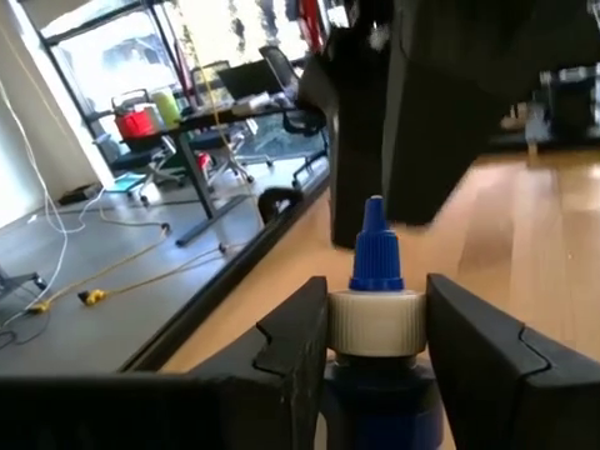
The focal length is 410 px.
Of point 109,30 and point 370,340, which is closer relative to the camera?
point 370,340

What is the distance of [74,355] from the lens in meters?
2.205

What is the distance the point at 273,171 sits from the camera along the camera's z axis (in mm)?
3911

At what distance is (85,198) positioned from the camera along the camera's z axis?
17.125ft

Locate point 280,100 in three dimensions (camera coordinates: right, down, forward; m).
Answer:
(-0.095, -0.649, 2.136)

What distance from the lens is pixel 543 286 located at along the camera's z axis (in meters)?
0.316

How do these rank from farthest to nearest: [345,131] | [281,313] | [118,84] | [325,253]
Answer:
1. [118,84]
2. [325,253]
3. [345,131]
4. [281,313]

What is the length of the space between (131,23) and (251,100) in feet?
8.652

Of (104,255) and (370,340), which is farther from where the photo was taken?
(104,255)

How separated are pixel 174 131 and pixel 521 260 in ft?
8.061

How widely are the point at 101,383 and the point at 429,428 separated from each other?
7.9 centimetres

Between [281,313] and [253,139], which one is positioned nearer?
[281,313]

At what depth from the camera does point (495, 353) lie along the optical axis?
6.6 cm

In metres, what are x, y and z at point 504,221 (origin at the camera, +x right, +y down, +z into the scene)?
(0.223, -0.003, 0.420)

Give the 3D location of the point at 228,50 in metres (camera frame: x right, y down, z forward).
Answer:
(-0.617, -1.523, 3.611)

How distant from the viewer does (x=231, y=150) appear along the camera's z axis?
398.5 cm

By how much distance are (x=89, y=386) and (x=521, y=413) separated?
0.058 metres

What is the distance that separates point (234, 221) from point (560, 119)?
282.9 centimetres

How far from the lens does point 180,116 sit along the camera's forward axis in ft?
8.228

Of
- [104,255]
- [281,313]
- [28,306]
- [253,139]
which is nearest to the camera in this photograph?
[281,313]

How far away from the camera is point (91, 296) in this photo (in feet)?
9.052

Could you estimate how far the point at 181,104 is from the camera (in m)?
2.573

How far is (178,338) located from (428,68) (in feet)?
1.232
